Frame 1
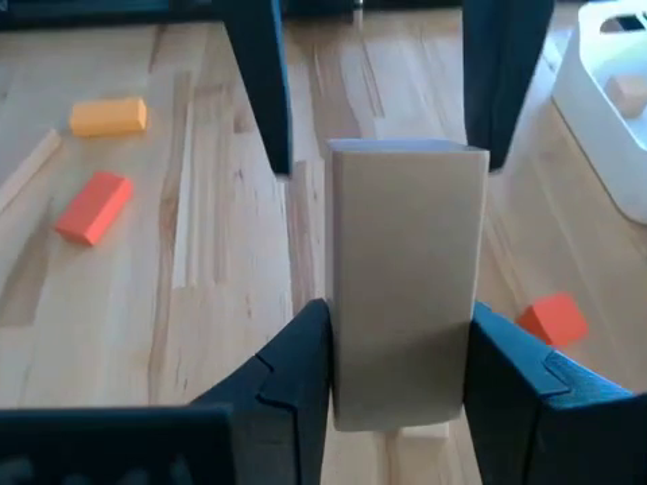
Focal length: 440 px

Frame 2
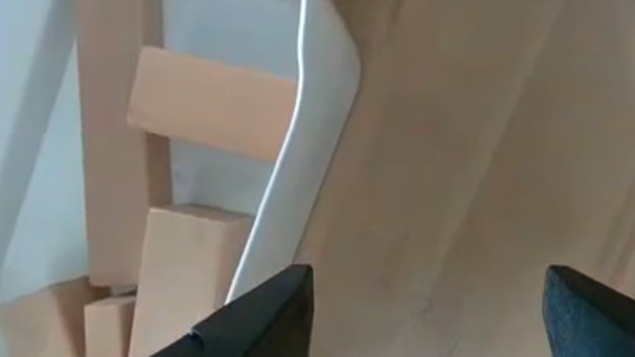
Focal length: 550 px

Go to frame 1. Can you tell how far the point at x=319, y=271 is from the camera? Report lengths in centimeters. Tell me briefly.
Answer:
Looks like 33.3 centimeters.
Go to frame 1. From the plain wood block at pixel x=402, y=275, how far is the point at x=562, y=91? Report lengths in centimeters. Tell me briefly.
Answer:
It comes to 41.9 centimeters.
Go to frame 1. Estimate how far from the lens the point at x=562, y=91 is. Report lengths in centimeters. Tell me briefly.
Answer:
Close to 40.9 centimeters.
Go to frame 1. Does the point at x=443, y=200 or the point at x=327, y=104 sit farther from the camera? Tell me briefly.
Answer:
The point at x=327, y=104.
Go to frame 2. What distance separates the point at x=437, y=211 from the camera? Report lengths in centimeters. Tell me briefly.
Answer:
It's roughly 19.8 centimeters from the lens.
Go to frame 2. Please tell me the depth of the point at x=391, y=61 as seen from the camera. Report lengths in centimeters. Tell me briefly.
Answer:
Roughly 20.5 centimeters.
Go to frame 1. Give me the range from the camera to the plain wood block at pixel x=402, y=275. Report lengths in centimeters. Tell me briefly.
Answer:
The camera is 8.5 centimeters from the plain wood block at pixel x=402, y=275.
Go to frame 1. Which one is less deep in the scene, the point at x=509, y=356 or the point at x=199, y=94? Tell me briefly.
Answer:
Going with the point at x=509, y=356.
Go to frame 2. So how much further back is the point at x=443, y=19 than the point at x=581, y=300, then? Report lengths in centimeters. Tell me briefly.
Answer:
11.6 centimeters, approximately.
